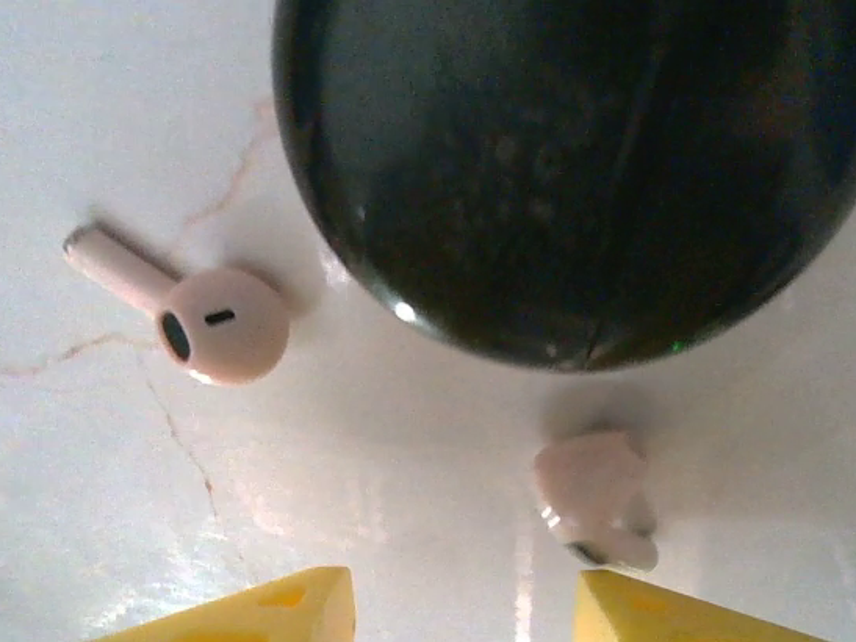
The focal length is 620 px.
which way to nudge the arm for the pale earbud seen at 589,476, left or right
Right.
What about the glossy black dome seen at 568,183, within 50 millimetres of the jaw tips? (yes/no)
No.
